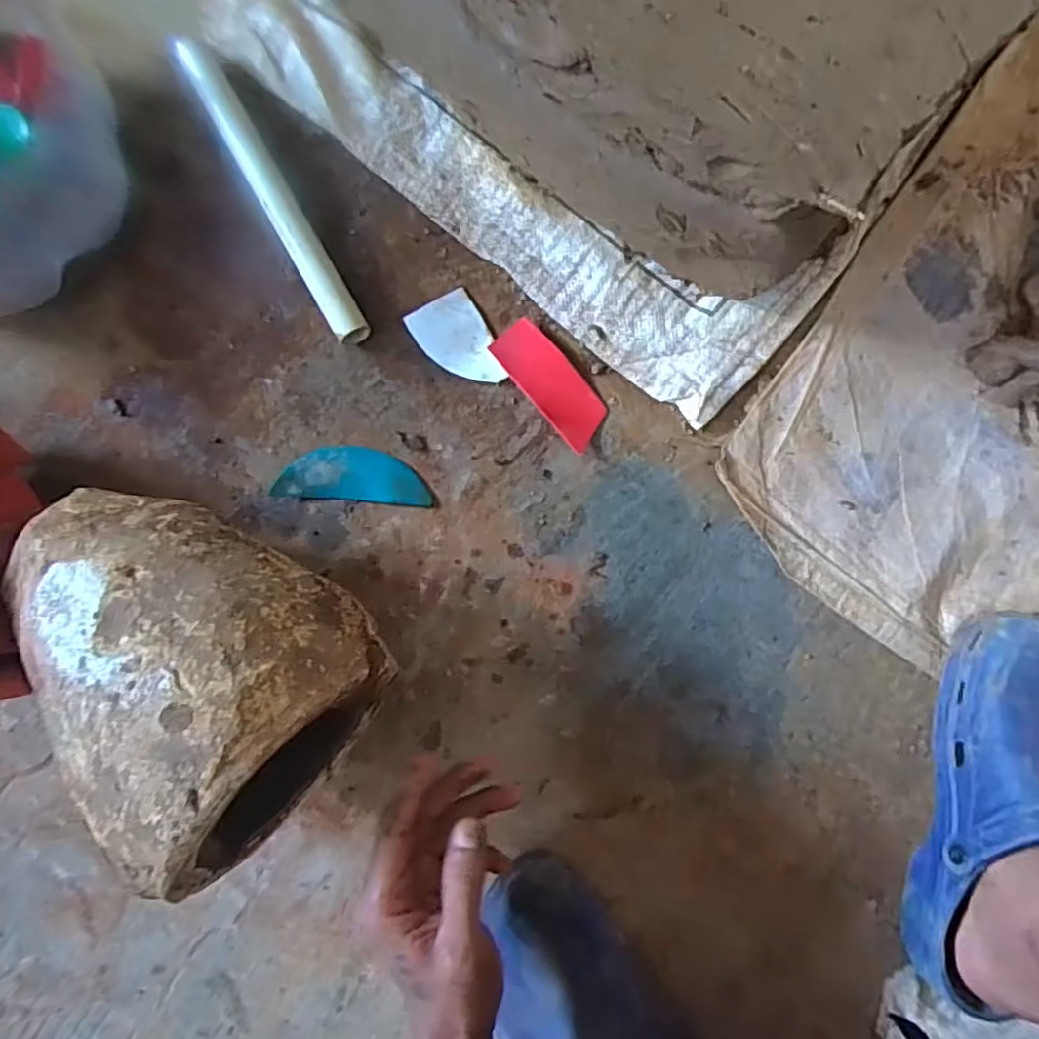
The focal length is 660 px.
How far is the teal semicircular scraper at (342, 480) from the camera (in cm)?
51.7
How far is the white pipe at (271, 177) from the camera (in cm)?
51.3
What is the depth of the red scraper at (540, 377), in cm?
52.1
